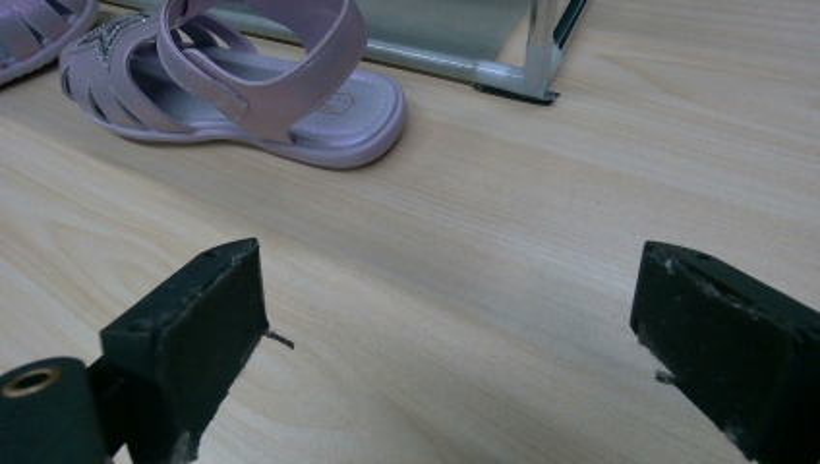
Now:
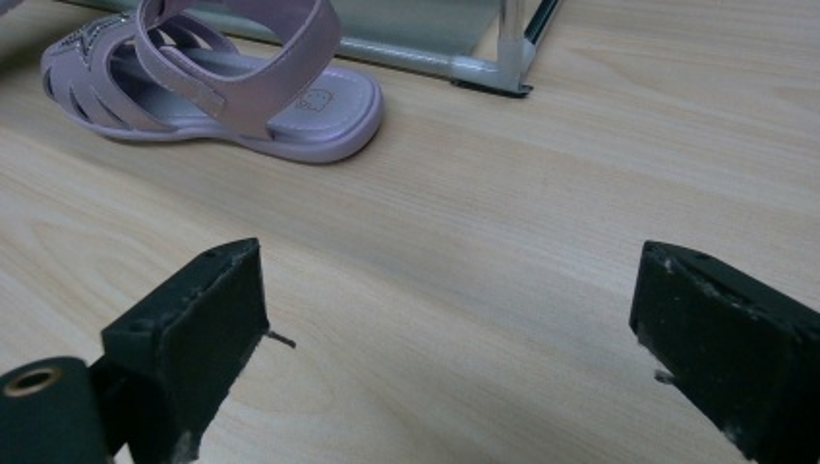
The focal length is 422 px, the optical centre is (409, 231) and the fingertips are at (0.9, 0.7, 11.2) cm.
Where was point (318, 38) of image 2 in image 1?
[345, 44]
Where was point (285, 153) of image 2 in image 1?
[305, 158]
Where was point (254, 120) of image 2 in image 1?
[276, 125]
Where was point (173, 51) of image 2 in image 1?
[196, 53]
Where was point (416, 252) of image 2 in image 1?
[441, 263]
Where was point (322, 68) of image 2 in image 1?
[347, 74]
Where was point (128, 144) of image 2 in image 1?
[145, 144]
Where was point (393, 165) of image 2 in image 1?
[417, 172]
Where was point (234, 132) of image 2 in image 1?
[254, 135]
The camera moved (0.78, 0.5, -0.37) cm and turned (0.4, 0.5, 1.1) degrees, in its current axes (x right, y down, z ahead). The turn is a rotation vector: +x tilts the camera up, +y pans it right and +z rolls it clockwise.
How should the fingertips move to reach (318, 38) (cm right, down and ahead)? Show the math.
Same point in image 1: (345, 44)
Lens distortion: small
Corrected for the turn = (345, 44) rotated by (-0.4, -0.5, -1.1) degrees = (338, 49)
Shift in x = 338 − 318 = 20 px
Pixels from centre = 338 − 409 = -71 px
Depth = (focal length × move right − pixels from centre × move ahead) / shift = (422 × 0.78 − (-71) × (-0.37)) / 20 = (329.16 − 26.27) / 20 = 302.89 / 20 = 15.1 cm
Right of the camera = (x − centre x) × depth / focal length = (318 − 409) × 15.1 / 422 = -3.3 cm
Down from the camera = (y − centre y) × depth / focal length = (38 − 231) × 15.1 / 422 = -6.9 cm
Offset = (right, down, depth) − fingertips = (-3.3, -6.9, 15.1) − (0.9, 0.7, 11.2) = (-4.2, -7.6, 3.9) cm
If I closed now, would that point be between the fingertips? no
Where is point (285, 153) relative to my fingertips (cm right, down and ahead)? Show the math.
Same point in image 1: (305, 158)
Lens distortion: small
Corrected for the turn = (305, 158) rotated by (-0.4, -0.5, -1.1) degrees = (300, 163)
Shift in x = 300 − 285 = 15 px
Pixels from centre = 300 − 409 = -109 px
Depth = (focal length × move right − pixels from centre × move ahead) / shift = (422 × 0.78 − (-109) × (-0.37)) / 15 = (329.16 − 40.33) / 15 = 288.83 / 15 = 19.3 cm
Right of the camera = (x − centre x) × depth / focal length = (285 − 409) × 19.3 / 422 = -5.7 cm
Down from the camera = (y − centre y) × depth / focal length = (153 − 231) × 19.3 / 422 = -3.6 cm
Offset = (right, down, depth) − fingertips = (-5.7, -3.6, 19.3) − (0.9, 0.7, 11.2) = (-6.6, -4.3, 8.1) cm
If I closed now, would that point be between the fingertips? no
